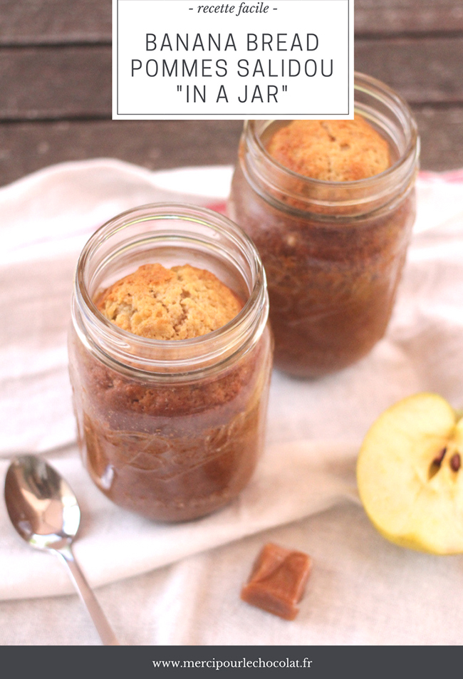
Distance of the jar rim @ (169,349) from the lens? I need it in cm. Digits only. 38.0
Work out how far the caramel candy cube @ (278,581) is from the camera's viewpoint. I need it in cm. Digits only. 43.9
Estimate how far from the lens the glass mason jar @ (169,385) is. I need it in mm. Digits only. 391
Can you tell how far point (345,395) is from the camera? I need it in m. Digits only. 0.518
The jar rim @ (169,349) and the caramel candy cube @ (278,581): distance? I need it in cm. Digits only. 11.6
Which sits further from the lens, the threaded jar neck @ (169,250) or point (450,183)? point (450,183)
